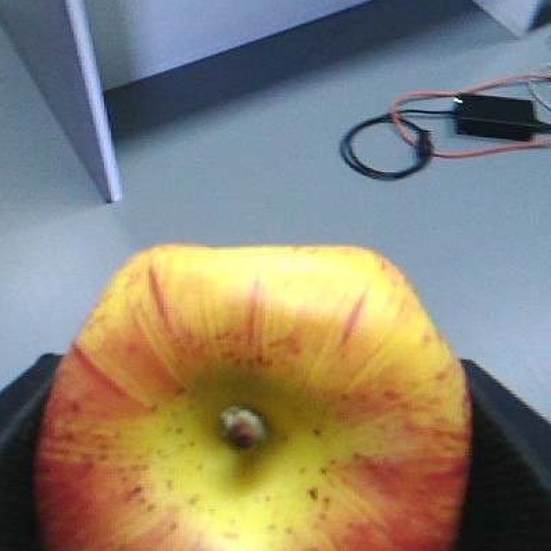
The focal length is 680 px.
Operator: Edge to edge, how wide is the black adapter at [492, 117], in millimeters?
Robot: Probably around 97 mm.
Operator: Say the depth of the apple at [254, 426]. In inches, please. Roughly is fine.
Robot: About 4 in.
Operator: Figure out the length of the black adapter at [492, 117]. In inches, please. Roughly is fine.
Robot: It comes to about 8 in.
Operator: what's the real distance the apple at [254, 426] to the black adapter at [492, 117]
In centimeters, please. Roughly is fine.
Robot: 158 cm or so.
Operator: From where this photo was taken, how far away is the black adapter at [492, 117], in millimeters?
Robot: The depth is 1557 mm.
